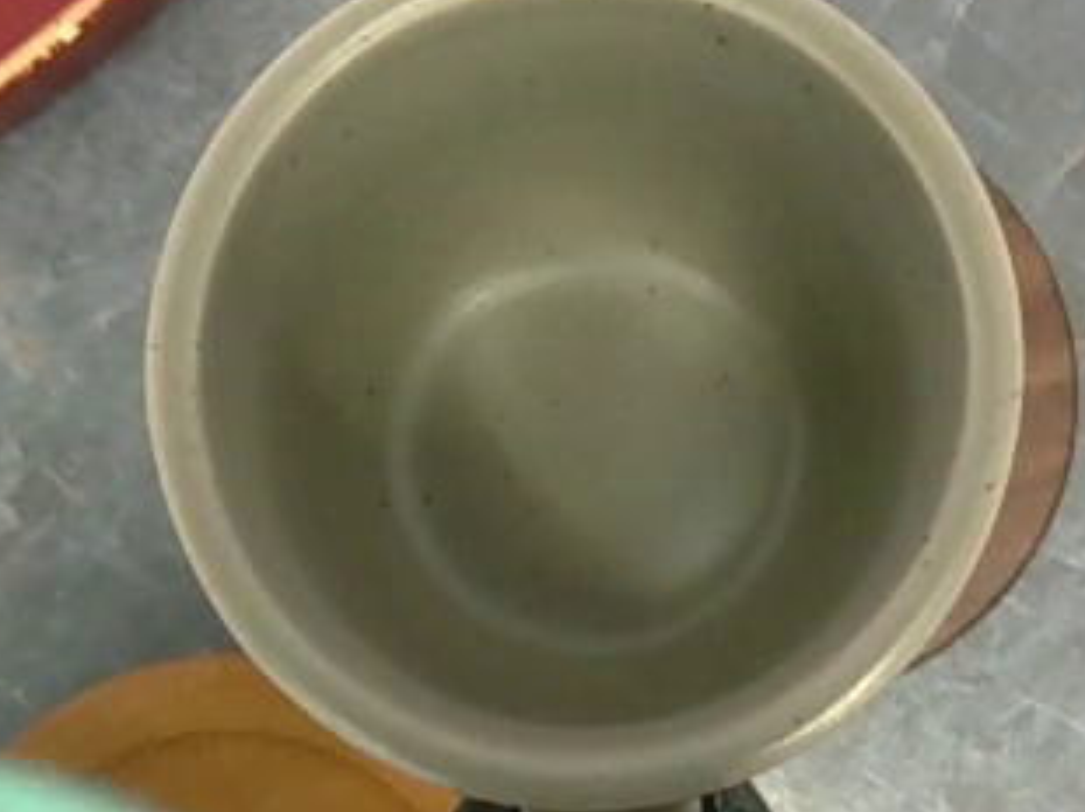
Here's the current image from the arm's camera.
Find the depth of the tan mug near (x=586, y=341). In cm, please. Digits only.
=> 16.1
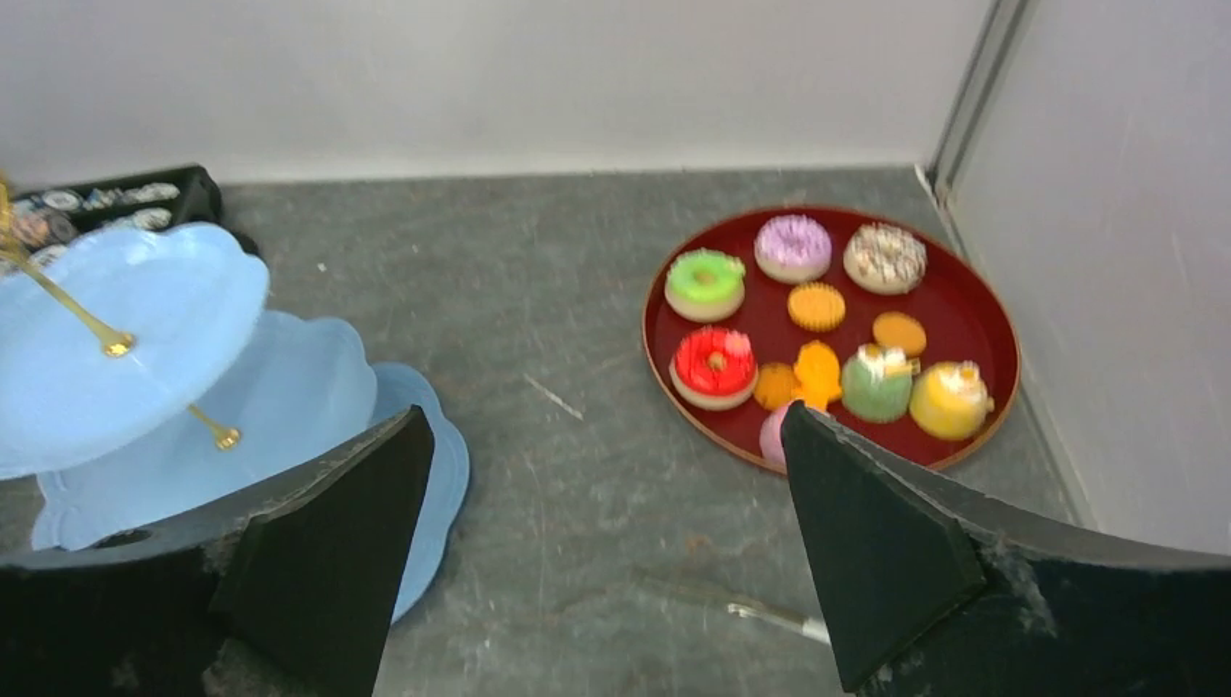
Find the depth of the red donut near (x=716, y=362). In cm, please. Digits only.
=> 50.3
